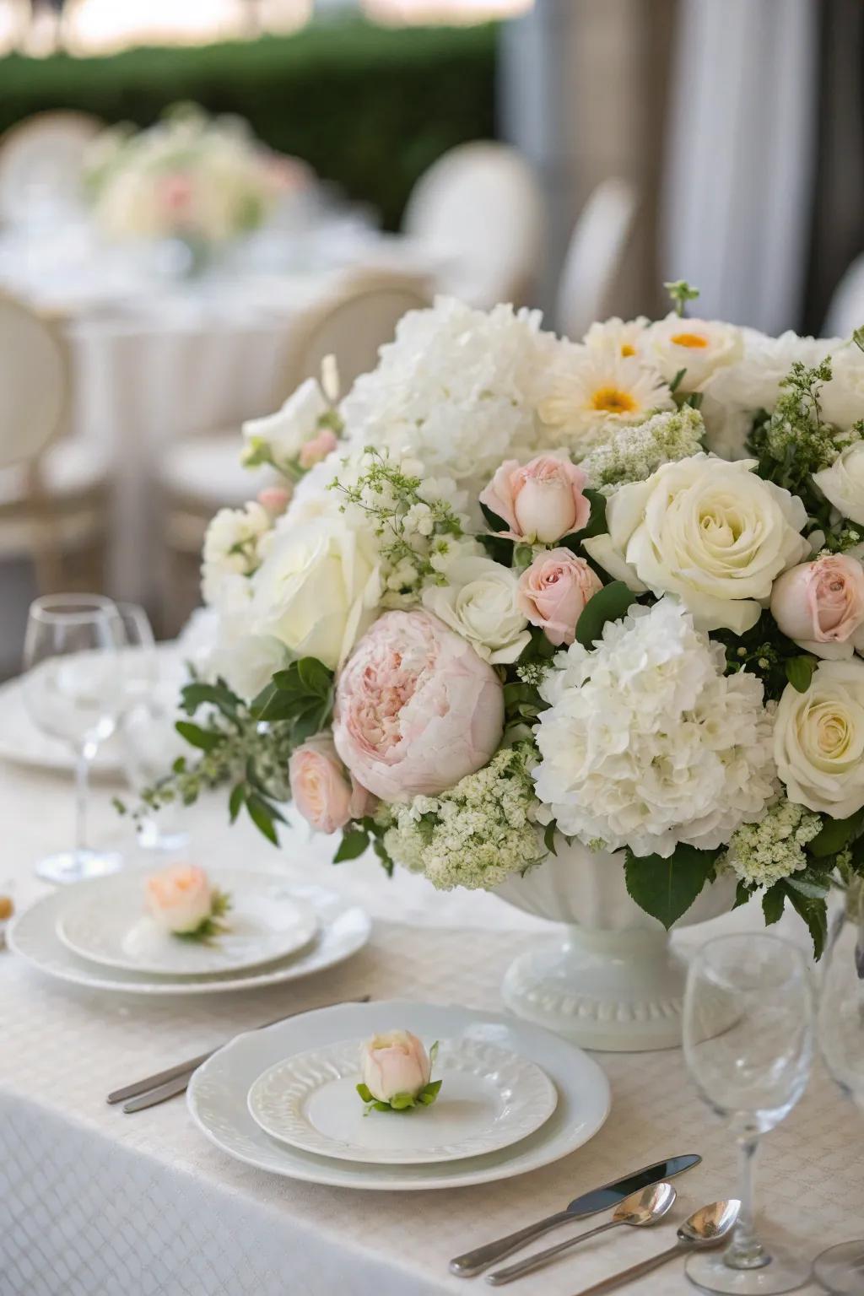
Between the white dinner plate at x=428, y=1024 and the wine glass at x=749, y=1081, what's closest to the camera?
the wine glass

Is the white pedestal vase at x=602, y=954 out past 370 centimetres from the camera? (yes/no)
no

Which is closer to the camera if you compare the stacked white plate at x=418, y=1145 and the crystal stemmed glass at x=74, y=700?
the stacked white plate

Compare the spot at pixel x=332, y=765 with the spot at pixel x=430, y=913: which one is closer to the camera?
the spot at pixel x=332, y=765

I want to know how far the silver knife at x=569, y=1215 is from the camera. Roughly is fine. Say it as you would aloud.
one hundred fifty-seven centimetres

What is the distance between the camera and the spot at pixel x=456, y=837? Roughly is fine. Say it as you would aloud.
one hundred sixty-five centimetres

